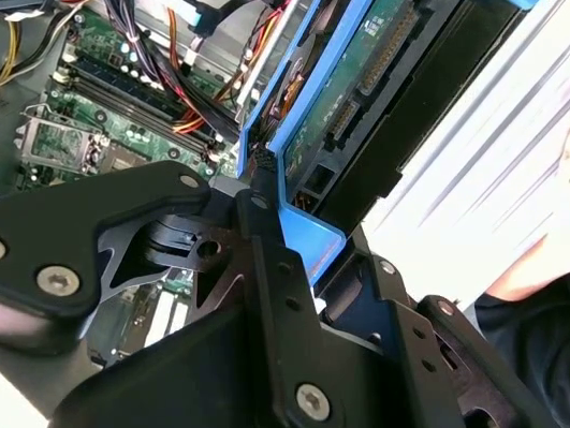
What depth does the camera see the surface at (566,196) at, in centimetres? A rough figure will do.
45 centimeters or so.

Find the depth of the surface at (462,324). (Unit: centimetres) A rough figure will do.
That's 11 centimeters.

I need to know which of the surface at (374,260) and the surface at (436,201) is farther from the camera.
Probably the surface at (436,201).

Between the surface at (71,292) and the surface at (188,18), how much farther out is the latter, in centimetres? A rough figure will do.
by 14 centimeters

